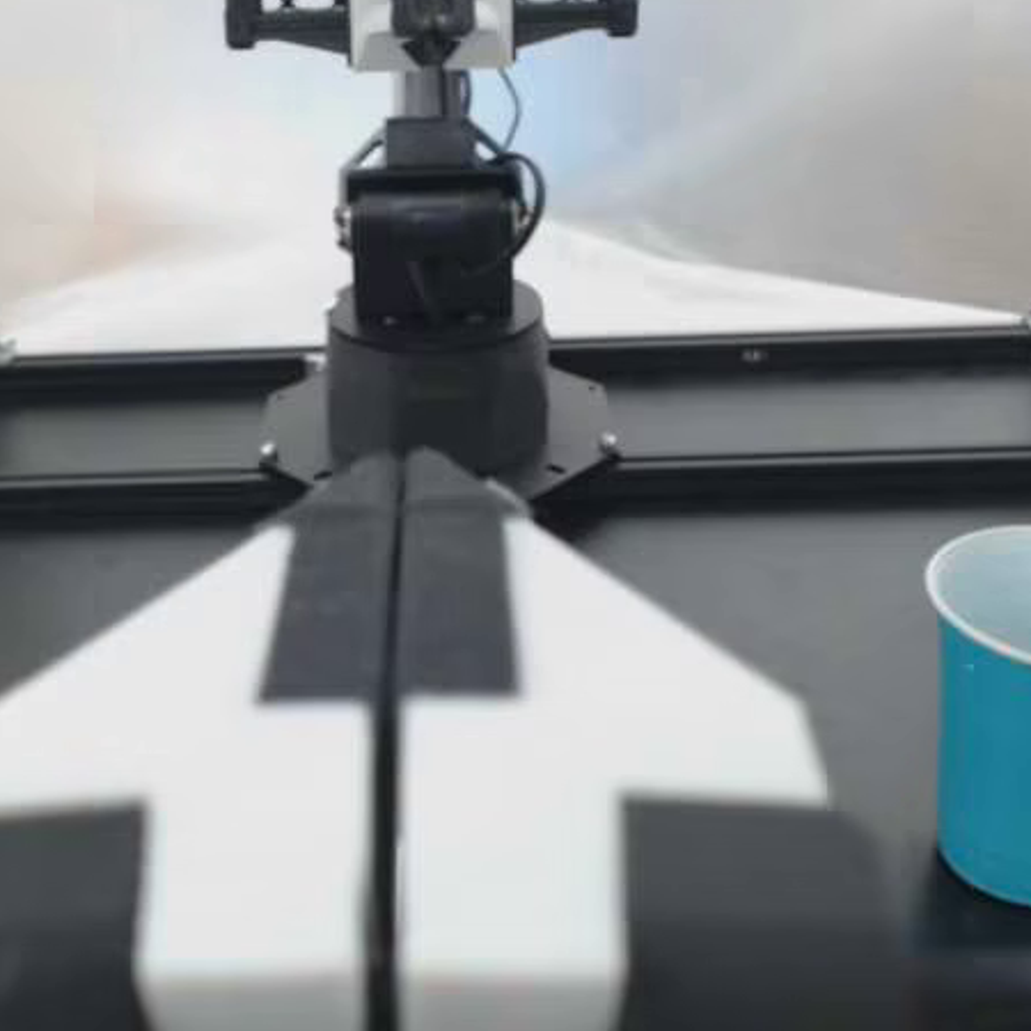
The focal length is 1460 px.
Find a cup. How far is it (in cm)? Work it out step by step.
Pixel: (1029, 713)
Opposite edges: (1021, 525), (1021, 906)
Span in pixels = 906 - 525 = 381 px
Physical span ≈ 14.1 cm
Depth = focal length * physical span / span in pixels = 1460 * 14.1 / 381 = 54.0 cm
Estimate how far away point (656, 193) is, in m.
1.108
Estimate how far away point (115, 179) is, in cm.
99.3
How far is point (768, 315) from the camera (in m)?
1.080
